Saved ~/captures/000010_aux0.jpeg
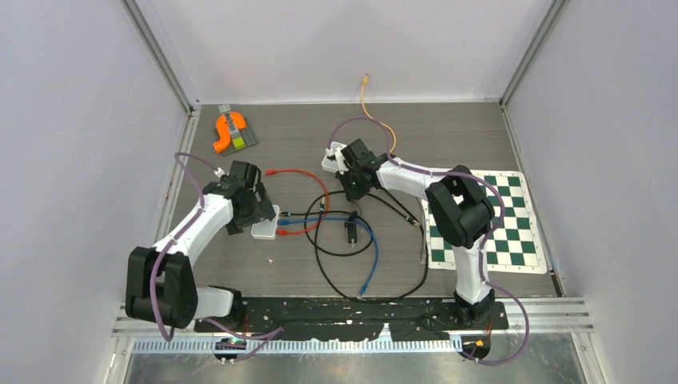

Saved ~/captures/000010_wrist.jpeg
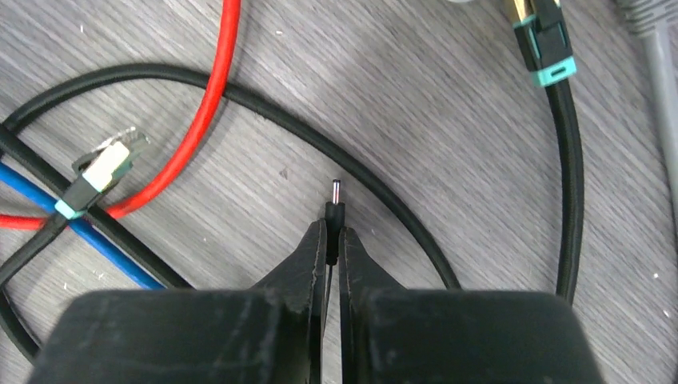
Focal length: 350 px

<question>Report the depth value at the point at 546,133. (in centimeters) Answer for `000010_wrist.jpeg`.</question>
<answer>13.2cm</answer>
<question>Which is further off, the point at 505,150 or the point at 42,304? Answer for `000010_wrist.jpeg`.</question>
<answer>the point at 42,304</answer>
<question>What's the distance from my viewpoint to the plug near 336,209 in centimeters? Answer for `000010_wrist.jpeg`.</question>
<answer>14.0cm</answer>
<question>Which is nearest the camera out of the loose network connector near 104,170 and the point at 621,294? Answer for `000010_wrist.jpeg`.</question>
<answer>the loose network connector near 104,170</answer>
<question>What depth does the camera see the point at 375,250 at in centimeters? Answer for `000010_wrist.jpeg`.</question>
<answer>15.6cm</answer>
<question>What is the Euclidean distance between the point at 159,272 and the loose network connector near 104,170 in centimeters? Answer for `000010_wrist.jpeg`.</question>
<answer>4.7cm</answer>
